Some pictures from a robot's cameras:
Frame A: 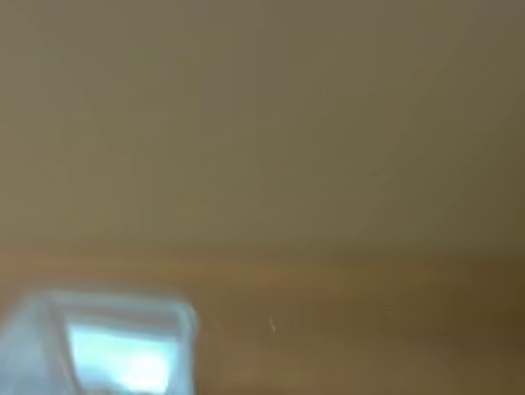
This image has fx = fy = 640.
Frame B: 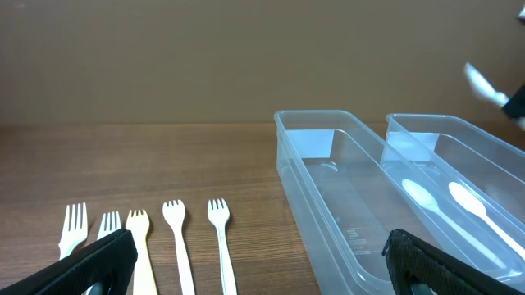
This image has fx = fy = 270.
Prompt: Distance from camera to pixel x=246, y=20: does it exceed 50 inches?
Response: No.

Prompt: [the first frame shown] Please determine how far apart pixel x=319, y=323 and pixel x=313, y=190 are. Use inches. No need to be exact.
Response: Somewhere around 5 inches.

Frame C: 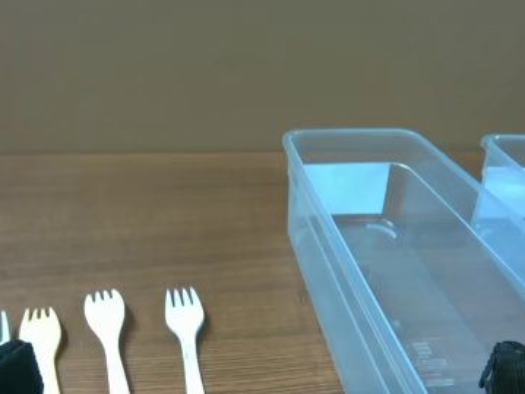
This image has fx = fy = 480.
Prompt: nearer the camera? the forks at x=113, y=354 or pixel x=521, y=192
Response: the forks at x=113, y=354

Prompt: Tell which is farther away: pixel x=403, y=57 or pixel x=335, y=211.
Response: Pixel x=403, y=57 is further away.

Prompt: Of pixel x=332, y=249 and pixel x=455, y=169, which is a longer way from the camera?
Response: It would be pixel x=455, y=169.

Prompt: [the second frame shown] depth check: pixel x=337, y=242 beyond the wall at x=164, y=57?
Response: No.

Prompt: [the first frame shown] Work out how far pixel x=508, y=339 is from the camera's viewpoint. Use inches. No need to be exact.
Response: It's about 21 inches away.

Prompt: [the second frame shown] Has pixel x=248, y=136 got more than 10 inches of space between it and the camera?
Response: Yes.

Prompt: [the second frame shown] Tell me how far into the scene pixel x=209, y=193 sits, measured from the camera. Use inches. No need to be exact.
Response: Around 16 inches.

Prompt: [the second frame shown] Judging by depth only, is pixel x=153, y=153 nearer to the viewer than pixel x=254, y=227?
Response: No.

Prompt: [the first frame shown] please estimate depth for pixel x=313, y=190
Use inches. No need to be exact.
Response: Close to 25 inches.

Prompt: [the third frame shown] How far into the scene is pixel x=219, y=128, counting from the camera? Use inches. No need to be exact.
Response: Pixel x=219, y=128 sits about 24 inches away.

